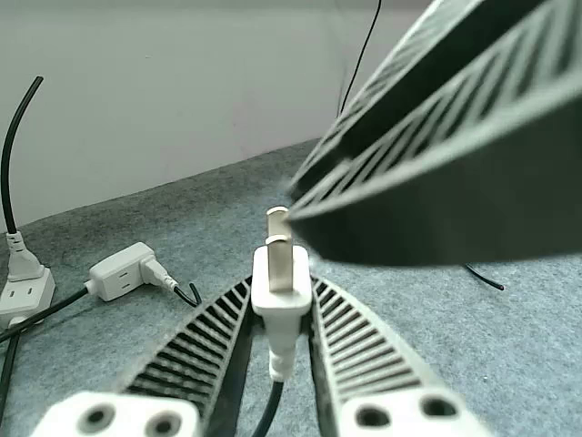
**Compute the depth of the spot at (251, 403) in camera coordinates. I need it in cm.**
about 24.9 cm

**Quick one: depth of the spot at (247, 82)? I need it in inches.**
about 22.1 in

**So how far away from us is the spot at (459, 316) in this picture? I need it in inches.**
about 12.4 in

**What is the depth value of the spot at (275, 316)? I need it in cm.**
about 11.4 cm

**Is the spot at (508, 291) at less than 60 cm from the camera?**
yep

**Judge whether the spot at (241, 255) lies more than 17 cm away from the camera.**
yep

